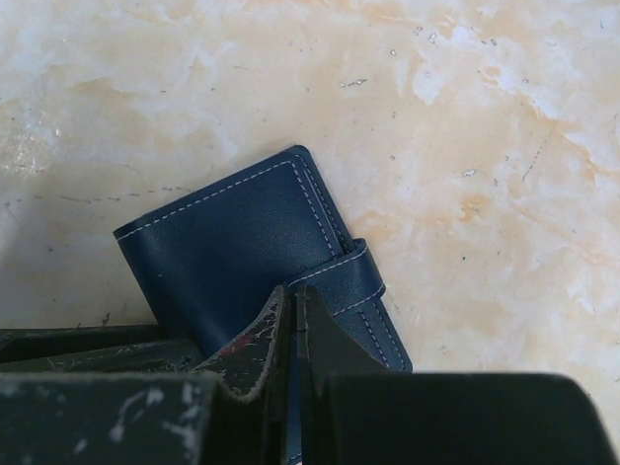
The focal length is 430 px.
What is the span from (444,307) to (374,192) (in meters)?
0.058

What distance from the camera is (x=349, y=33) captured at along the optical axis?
0.174 meters

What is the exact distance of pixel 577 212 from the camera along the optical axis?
0.633ft

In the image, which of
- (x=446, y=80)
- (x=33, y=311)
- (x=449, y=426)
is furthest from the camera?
(x=446, y=80)

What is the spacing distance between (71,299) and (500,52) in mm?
202

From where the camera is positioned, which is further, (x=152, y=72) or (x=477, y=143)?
(x=477, y=143)

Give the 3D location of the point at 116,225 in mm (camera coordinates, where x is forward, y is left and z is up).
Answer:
(158, 72, 3)

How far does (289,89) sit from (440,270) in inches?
3.83

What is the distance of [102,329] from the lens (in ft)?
0.461

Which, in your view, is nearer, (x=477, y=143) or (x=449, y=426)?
(x=449, y=426)

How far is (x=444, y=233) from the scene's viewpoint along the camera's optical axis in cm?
18.2

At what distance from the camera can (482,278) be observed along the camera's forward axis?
185 millimetres

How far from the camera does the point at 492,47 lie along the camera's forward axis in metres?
0.185

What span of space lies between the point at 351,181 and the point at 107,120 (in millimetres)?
96

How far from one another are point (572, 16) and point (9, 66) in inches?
9.18

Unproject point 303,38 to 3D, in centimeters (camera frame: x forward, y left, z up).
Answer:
(17.0, 0.3, 7.7)

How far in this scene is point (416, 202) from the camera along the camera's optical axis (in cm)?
17.9

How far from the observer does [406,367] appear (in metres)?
0.174

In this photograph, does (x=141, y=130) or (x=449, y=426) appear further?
(x=141, y=130)

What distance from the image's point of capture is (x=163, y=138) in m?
0.161

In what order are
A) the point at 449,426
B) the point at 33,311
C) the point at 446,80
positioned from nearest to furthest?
the point at 449,426, the point at 33,311, the point at 446,80

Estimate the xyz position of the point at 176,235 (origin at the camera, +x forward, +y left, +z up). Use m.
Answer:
(0.148, 0.046, -0.001)

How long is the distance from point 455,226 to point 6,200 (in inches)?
6.87
